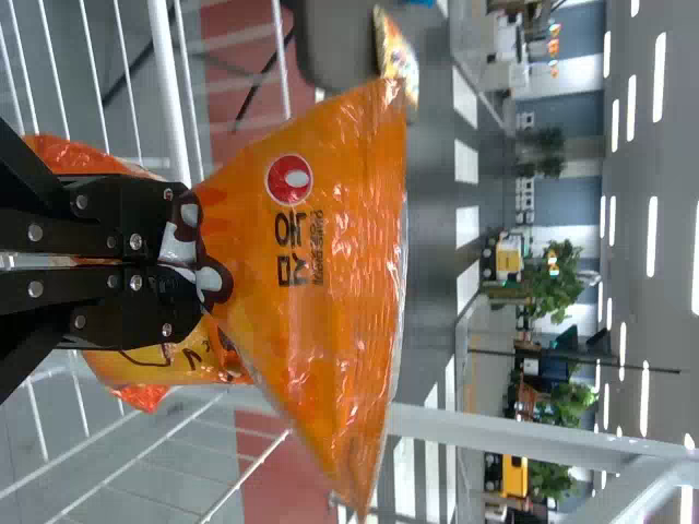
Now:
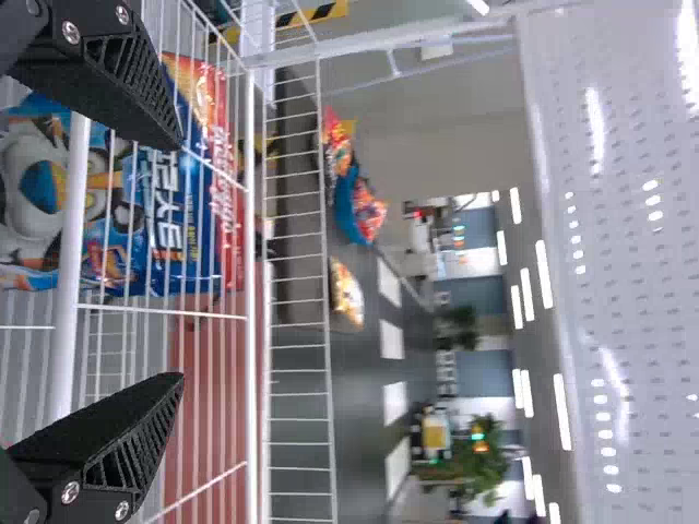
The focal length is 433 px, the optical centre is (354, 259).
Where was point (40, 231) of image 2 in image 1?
out of view
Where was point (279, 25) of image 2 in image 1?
out of view
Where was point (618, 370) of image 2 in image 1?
out of view
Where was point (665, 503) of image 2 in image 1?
out of view
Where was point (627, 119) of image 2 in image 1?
out of view
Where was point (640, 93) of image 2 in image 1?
out of view
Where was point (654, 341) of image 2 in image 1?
out of view
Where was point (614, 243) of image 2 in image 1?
out of view
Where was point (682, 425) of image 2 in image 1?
out of view
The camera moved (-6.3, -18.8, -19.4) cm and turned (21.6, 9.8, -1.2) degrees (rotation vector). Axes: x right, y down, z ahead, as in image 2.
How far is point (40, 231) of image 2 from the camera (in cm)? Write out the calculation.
In image 1: out of view, so can't triangulate
Depth ≈ 43.4 cm
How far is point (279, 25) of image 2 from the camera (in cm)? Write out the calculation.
In image 1: out of view, so can't triangulate
Depth ≈ 200.1 cm
